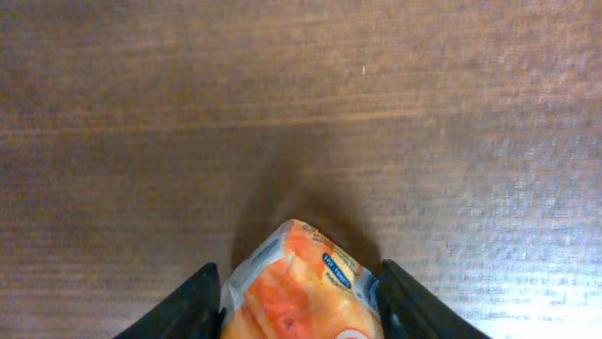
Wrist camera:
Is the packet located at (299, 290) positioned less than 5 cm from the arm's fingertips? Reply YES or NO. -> YES.
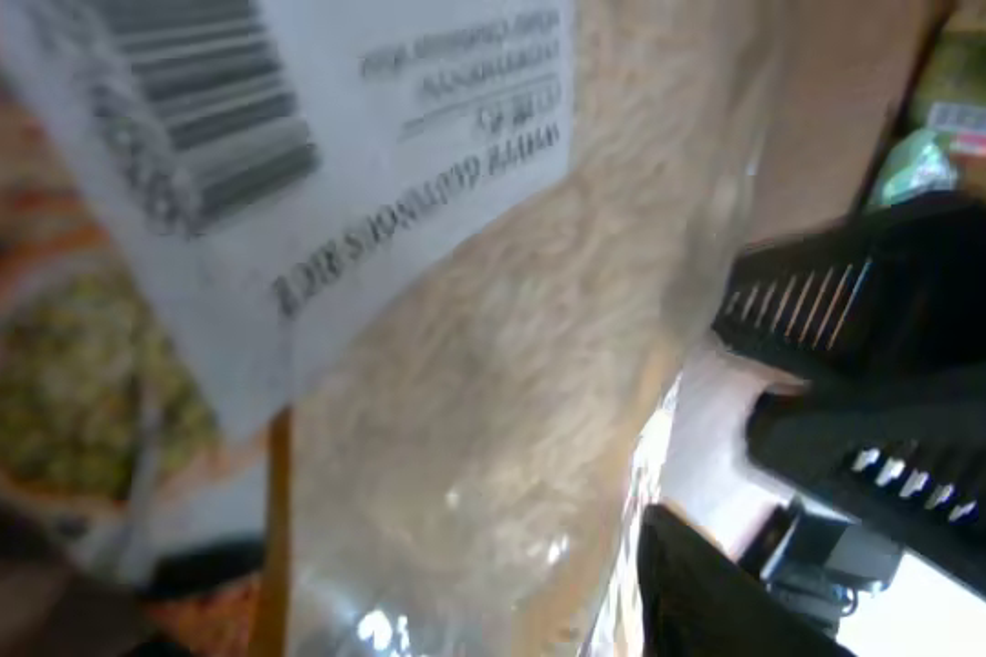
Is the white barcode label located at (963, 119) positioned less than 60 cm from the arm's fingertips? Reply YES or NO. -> YES.
